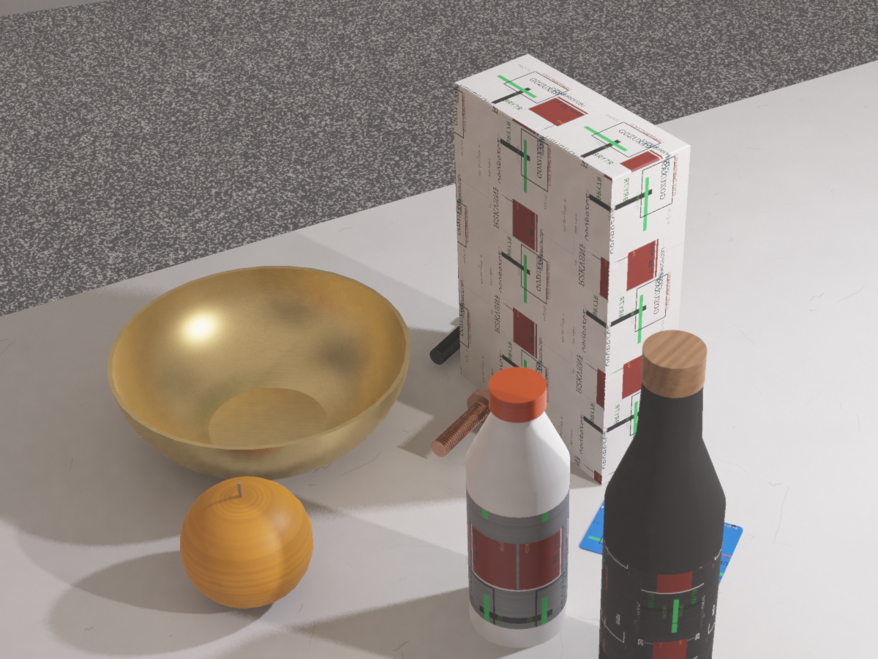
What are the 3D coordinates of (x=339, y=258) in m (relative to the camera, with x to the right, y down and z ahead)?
(-0.074, -0.052, 1.283)

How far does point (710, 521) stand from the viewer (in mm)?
837

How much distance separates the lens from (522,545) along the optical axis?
3.012 ft

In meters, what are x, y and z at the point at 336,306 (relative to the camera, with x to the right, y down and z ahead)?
(-0.069, -0.015, 1.159)

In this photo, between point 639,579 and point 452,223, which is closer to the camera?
point 639,579

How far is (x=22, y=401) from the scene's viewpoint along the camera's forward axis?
3.794 ft

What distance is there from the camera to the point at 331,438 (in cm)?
102.6

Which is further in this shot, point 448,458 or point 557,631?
point 448,458

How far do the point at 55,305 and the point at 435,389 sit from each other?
11.60 inches

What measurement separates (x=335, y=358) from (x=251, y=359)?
58 mm

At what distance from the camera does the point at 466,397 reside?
1146mm

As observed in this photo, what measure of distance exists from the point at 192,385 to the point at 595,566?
304mm

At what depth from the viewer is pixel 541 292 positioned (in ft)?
3.420

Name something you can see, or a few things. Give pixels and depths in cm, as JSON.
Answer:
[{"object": "bowl", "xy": [260, 370], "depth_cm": 116.4}, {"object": "box", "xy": [565, 246], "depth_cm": 100.1}]

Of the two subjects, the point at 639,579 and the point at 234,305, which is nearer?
the point at 639,579

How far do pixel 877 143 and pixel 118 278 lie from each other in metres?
1.340

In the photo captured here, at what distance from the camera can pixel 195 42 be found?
9.990ft

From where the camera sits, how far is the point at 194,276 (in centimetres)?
127.0
